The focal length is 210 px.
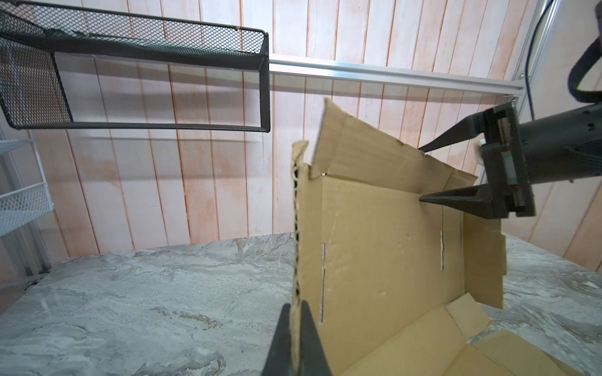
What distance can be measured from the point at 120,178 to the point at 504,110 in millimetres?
610

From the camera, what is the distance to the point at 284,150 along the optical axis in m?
0.519

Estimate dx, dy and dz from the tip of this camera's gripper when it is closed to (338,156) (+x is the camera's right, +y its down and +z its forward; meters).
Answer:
(0.033, -0.077, 0.063)

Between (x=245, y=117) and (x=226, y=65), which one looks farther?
(x=245, y=117)

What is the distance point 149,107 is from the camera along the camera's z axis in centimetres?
42.1

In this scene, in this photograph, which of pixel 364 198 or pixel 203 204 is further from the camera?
pixel 203 204

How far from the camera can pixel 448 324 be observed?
0.277 metres

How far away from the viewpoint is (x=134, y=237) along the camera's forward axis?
479 mm

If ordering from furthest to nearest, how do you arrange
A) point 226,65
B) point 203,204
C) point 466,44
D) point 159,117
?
1. point 466,44
2. point 203,204
3. point 159,117
4. point 226,65

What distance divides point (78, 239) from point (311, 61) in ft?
1.998

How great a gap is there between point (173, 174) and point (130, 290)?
22.1 cm

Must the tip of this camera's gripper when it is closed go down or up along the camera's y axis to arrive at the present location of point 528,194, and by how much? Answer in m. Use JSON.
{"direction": "up", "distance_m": 0.051}

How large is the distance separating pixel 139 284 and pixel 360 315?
399mm

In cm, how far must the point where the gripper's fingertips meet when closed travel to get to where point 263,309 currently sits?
28.3

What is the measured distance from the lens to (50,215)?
16.76 inches

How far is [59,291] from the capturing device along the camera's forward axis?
0.362 metres

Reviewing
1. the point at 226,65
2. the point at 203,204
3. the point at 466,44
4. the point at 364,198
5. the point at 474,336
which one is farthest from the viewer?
the point at 466,44

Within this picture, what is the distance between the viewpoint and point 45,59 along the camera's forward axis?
0.333m

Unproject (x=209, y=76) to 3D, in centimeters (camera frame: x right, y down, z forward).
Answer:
(-17.5, -22.6, 43.3)

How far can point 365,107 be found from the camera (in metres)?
0.542

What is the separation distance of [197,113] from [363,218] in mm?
412

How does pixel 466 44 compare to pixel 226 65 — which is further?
pixel 466 44

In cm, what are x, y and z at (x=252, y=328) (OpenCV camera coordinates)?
(-6.3, 18.6, 31.2)

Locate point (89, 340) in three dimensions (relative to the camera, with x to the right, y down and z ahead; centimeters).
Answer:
(-28.1, 18.7, 28.8)

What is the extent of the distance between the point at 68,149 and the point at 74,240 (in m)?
0.181

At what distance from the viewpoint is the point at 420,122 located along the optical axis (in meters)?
0.597

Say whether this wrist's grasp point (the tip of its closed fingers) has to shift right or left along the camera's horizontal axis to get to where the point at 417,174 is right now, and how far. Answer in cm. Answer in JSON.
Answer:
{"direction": "right", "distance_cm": 13.7}
